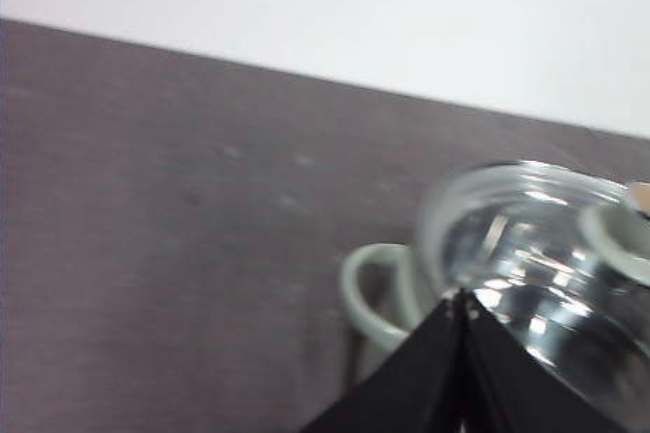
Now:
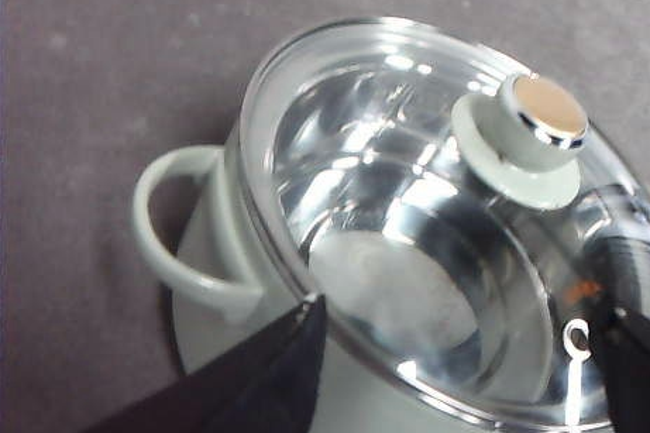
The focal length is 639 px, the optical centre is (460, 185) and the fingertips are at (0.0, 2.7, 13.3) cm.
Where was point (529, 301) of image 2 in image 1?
out of view
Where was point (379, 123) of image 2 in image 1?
[525, 253]
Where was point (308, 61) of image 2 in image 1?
[467, 193]
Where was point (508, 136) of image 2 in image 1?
[630, 228]
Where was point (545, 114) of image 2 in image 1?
out of view
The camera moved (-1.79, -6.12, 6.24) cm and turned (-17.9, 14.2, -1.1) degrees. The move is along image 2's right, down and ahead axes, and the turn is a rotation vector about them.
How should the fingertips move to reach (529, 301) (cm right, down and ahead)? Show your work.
In image 1: out of view, so can't triangulate
Estimated depth ≈ 39.4 cm
Right of the camera = (x − centre x) × depth ÷ focal length = (529 − 460) × 39.4 ÷ 639 = 4.3 cm
Down from the camera = (y − centre y) × depth ÷ focal length = (301 − 185) × 39.4 ÷ 639 = 7.2 cm
Offset = (right, down, depth) − fingertips = (4.3, 7.2, 39.4) − (0.0, 2.7, 13.3) = (4.3, 4.5, 26.1) cm
If I closed now, would that point be between the fingertips? no
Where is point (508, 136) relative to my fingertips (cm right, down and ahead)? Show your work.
In image 1: (630, 228)
Lens distortion: small
Without the rotation = (630, 228) rotated by (17.9, -14.2, 1.1) degrees = (470, 28)
Shift in y = 28 − 136 = -108 px
Pixels from centre = 28 − 185 = -157 px
Depth = (focal length × move down − pixels from centre × move ahead) ÷ shift = (639 × (-6.12) − (-157) × 6.24) ÷ (-108) = (-3910.68 − (-979.68)) ÷ (-108) = -2931 ÷ (-108) = 27.1 cm
Right of the camera = (x − centre x) × depth ÷ focal length = (508 − 460) × 27.1 ÷ 639 = 2.0 cm
Down from the camera = (y − centre y) × depth ÷ focal length = (136 − 185) × 27.1 ÷ 639 = -2.1 cm
Offset = (right, down, depth) − fingertips = (2.0, -2.1, 27.1) − (0.0, 2.7, 13.3) = (2.0, -4.8, 13.8) cm
If I closed now, would that point be between the fingertips? no
